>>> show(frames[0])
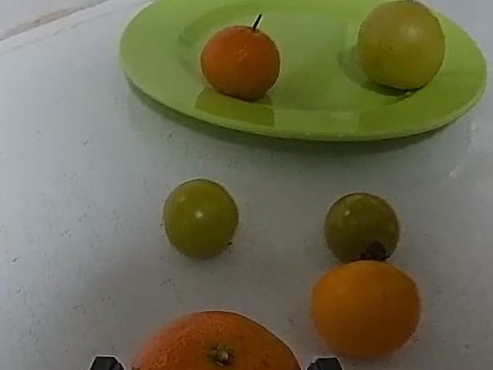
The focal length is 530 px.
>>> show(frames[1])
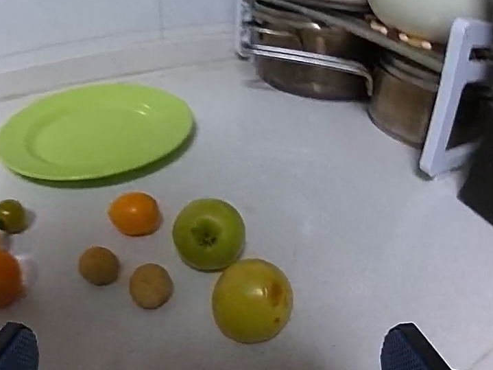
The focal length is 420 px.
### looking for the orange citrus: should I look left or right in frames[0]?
Right.

